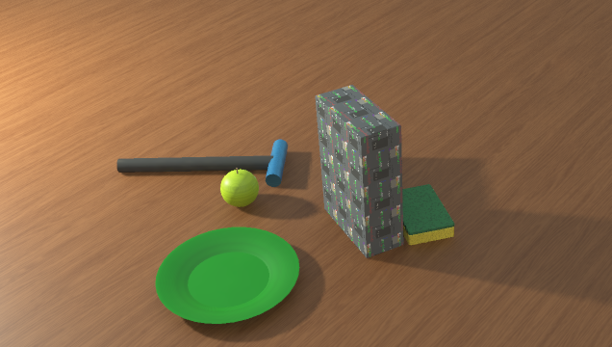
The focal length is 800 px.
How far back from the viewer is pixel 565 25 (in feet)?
5.819

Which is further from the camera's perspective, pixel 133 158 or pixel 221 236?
pixel 133 158

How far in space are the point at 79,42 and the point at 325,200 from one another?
3.125 feet

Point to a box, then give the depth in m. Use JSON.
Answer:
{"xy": [361, 169], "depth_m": 1.086}

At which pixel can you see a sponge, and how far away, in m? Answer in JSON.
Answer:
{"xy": [424, 216], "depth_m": 1.201}

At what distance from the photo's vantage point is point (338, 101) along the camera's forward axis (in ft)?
3.746

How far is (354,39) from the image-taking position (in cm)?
180.7

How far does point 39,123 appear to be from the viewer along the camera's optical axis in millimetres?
1594

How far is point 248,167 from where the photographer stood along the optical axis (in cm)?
137.5

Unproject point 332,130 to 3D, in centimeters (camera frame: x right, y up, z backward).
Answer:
(3.8, 6.1, -114.2)

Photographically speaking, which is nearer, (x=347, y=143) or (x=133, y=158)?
(x=347, y=143)

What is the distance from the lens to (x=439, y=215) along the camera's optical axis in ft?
3.939

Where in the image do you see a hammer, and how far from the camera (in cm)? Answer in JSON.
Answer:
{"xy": [214, 164], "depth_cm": 138.0}

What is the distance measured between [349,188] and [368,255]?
0.343ft

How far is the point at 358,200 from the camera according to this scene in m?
1.131

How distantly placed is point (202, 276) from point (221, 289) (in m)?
0.044

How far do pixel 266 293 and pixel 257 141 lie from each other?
0.424m

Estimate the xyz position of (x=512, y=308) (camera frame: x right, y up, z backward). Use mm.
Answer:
(272, -178, -1064)

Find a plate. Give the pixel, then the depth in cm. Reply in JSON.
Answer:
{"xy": [227, 275], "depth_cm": 115.8}

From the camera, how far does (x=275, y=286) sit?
1.120 meters

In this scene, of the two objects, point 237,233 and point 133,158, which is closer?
point 237,233
